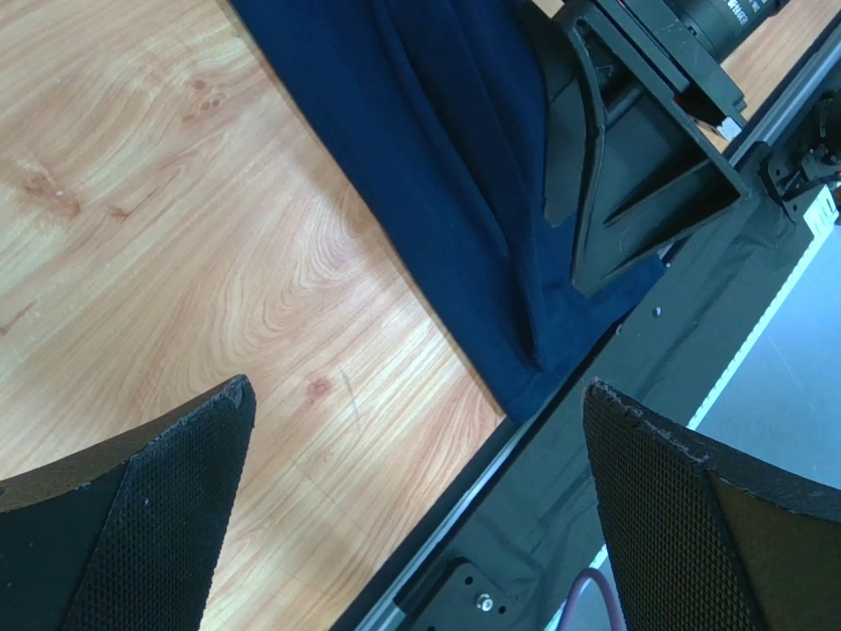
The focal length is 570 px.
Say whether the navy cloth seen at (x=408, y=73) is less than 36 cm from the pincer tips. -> Yes.
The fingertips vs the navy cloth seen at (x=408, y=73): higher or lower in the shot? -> Lower.
